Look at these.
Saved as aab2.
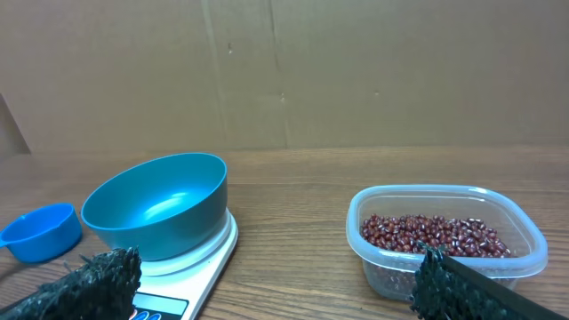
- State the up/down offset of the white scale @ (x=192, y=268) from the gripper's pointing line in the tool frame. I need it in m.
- down: 0.174 metres
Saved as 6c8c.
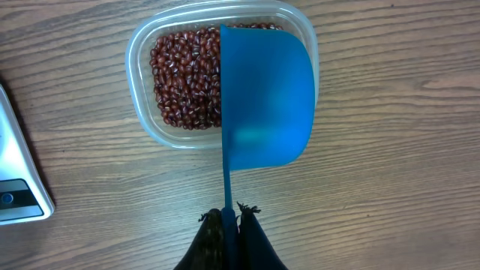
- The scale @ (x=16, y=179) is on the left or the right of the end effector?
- left
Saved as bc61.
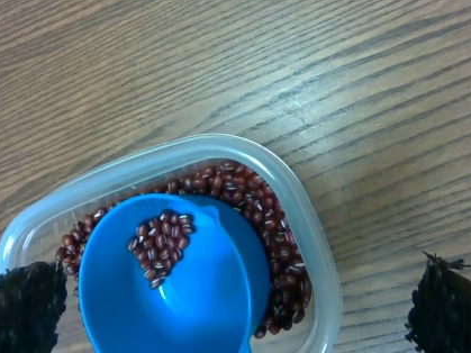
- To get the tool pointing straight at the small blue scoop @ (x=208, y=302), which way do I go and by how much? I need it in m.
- left: 0.020 metres / down: 0.086 metres
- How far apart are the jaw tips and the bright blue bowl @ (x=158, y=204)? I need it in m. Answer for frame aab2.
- 0.364 metres
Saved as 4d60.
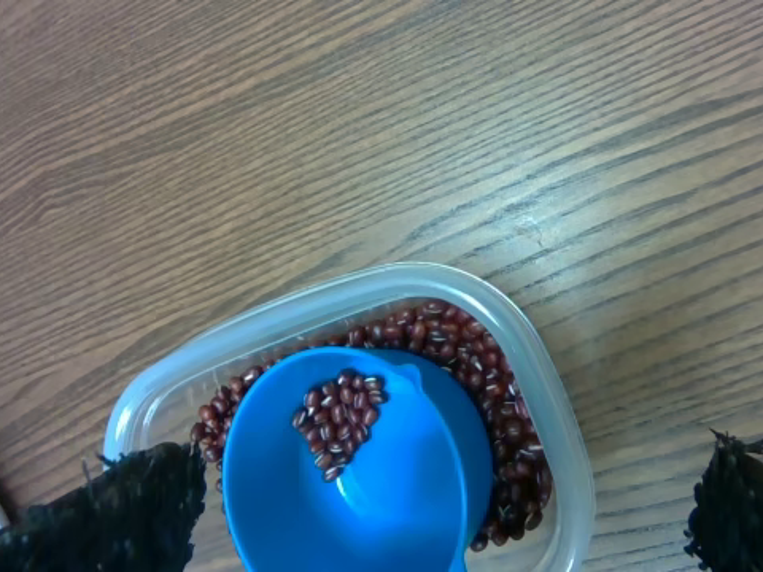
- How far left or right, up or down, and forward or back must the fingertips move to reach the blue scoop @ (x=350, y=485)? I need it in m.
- left: 0.042 metres / down: 0.085 metres / forward: 0.079 metres
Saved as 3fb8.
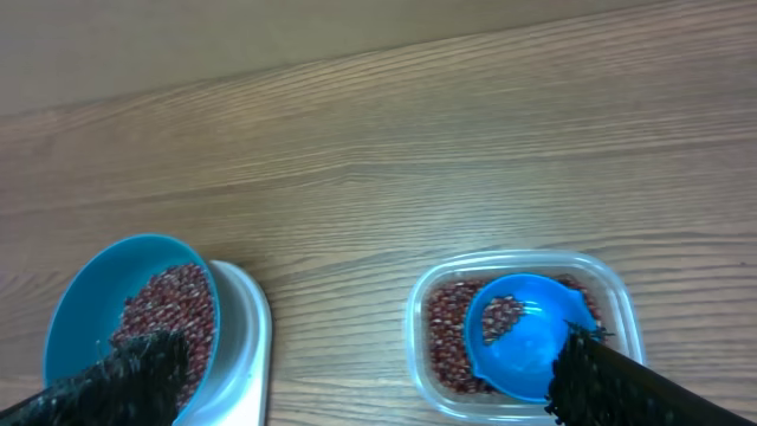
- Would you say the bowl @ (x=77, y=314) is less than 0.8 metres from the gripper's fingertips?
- yes
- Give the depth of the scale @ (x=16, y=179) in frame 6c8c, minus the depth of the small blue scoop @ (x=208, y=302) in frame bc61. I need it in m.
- 0.071 metres
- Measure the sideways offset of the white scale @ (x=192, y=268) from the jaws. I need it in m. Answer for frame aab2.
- left: 0.101 metres
